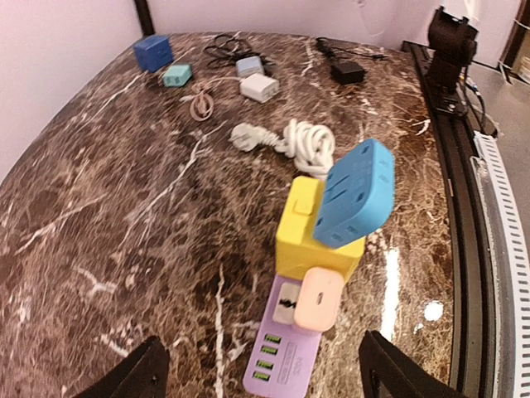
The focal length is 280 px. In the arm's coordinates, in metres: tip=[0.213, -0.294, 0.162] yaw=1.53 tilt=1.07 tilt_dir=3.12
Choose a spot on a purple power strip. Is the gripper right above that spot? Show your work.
Purple power strip: pixel (281, 366)
Spot straight below the gripper: (272, 369)
Offset right in the picture ≈ 0.007 m
Offset up in the picture ≈ 0.002 m
Picture right, in the arm's axes = (cos(yaw), sin(yaw)) = (cos(1.53), sin(1.53)) = (0.041, 0.999)
Picture up, in the arm's axes = (-sin(yaw), cos(yaw)) = (-0.999, 0.041)
Move = offset right × picture right + offset up × picture up = 0.007 × (0.041, 0.999) + 0.002 × (-0.999, 0.041) = (-0.002, 0.007) m
Target = tip + move = (0.213, -0.294) + (-0.002, 0.007) = (0.211, -0.287) m
Length of the move = √((-0.002)² + 0.007²) = 0.007 m
Lined up (within 0.02 m)? 0.007 < 0.02, so yes
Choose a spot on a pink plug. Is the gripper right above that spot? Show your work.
Pink plug: pixel (321, 299)
Spot straight below the gripper: (272, 369)
Offset right in the picture ≈ 0.035 m
Offset up in the picture ≈ 0.041 m
Picture right, in the arm's axes = (cos(yaw), sin(yaw)) = (cos(1.53), sin(1.53)) = (0.041, 0.999)
Picture up, in the arm's axes = (-sin(yaw), cos(yaw)) = (-0.999, 0.041)
Move = offset right × picture right + offset up × picture up = 0.035 × (0.041, 0.999) + 0.041 × (-0.999, 0.041) = (-0.040, 0.037) m
Target = tip + move = (0.213, -0.294) + (-0.040, 0.037) = (0.173, -0.257) m
Length of the move = √((-0.040)² + 0.037²) = 0.054 m
Lined up (within 0.02 m)? 0.054 ≥ 0.02, so no
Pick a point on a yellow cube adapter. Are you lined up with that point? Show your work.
Yellow cube adapter: pixel (302, 236)
Spot straight below the gripper: (272, 369)
Offset right in the picture ≈ 0.024 m
Offset up in the picture ≈ 0.079 m
Picture right, in the arm's axes = (cos(yaw), sin(yaw)) = (cos(1.53), sin(1.53)) = (0.041, 0.999)
Picture up, in the arm's axes = (-sin(yaw), cos(yaw)) = (-0.999, 0.041)
Move = offset right × picture right + offset up × picture up = 0.024 × (0.041, 0.999) + 0.079 × (-0.999, 0.041) = (-0.078, 0.027) m
Target = tip + move = (0.213, -0.294) + (-0.078, 0.027) = (0.135, -0.267) m
Length of the move = √((-0.078)² + 0.027²) = 0.083 m
Lined up (within 0.02 m)? 0.083 ≥ 0.02, so no
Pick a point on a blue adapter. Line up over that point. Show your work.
Blue adapter: pixel (356, 196)
Spot straight below the gripper: (272, 369)
Offset right in the picture ≈ 0.051 m
Offset up in the picture ≈ 0.078 m
Picture right, in the arm's axes = (cos(yaw), sin(yaw)) = (cos(1.53), sin(1.53)) = (0.041, 0.999)
Picture up, in the arm's axes = (-sin(yaw), cos(yaw)) = (-0.999, 0.041)
Move = offset right × picture right + offset up × picture up = 0.051 × (0.041, 0.999) + 0.078 × (-0.999, 0.041) = (-0.076, 0.054) m
Target = tip + move = (0.213, -0.294) + (-0.076, 0.054) = (0.137, -0.240) m
Length of the move = √((-0.076)² + 0.054²) = 0.093 m
Lined up before moving (within 0.02 m)? 0.093 ≥ 0.02, so no
